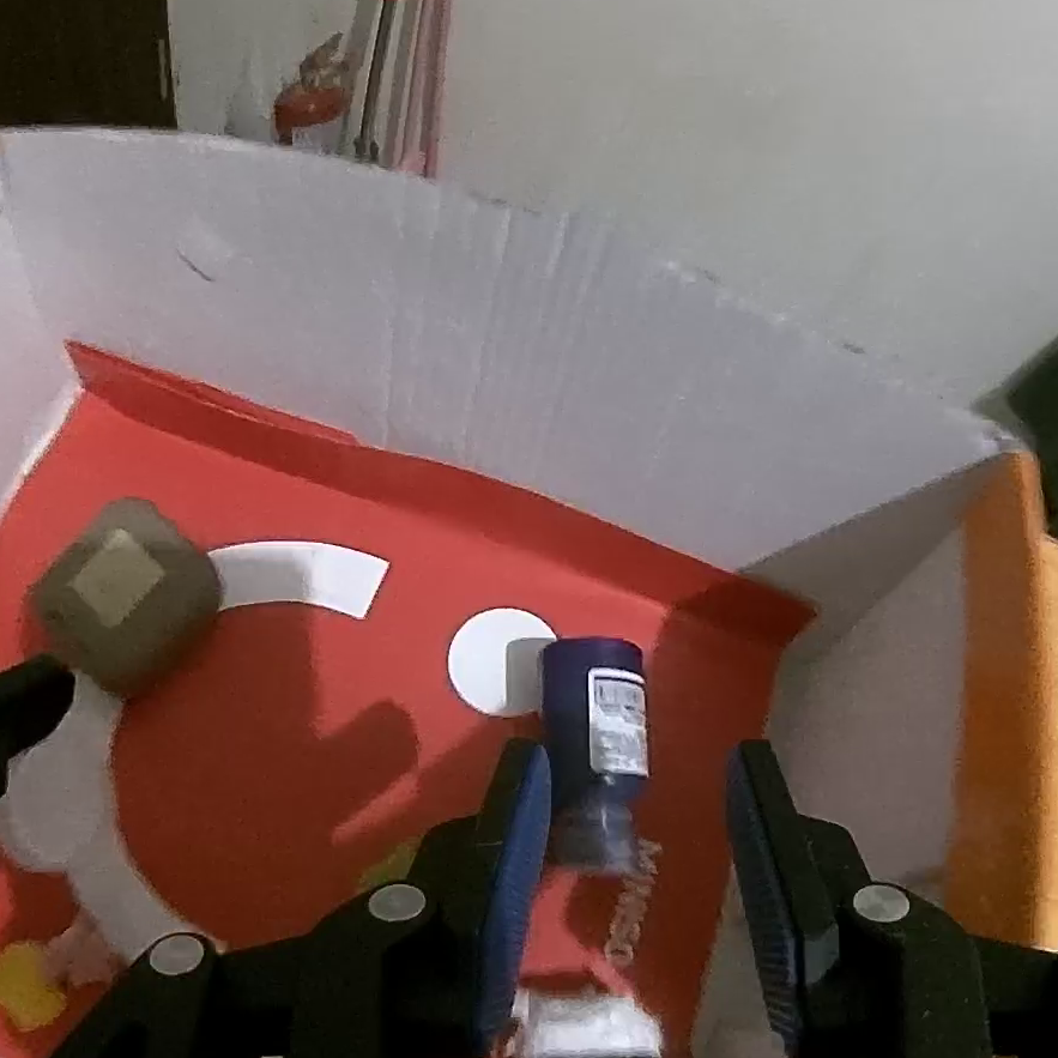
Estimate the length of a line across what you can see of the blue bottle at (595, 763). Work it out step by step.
True size ≈ 5.7 cm
Opposite edges: (591, 637), (600, 872)
Apparent size = √((600 − 591)² + (872 − 637)²) = 235 px
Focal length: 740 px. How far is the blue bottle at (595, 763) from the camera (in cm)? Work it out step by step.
Depth = focal length × true size / apparent size = 740 × 5.7 / 235 = 17.9 cm
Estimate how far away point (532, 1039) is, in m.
0.141
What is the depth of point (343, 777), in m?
0.179
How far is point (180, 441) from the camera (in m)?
0.207
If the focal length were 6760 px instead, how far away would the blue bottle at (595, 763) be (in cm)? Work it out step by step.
Depth = focal length × true size / apparent size = 6760 × 5.7 / 235 = 164.0 cm
